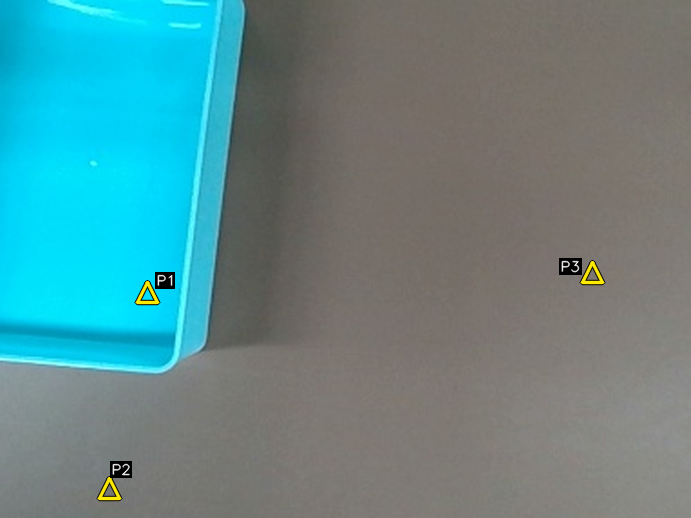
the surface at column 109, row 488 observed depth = 573 mm
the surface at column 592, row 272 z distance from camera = 559 mm
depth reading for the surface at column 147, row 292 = 584 mm
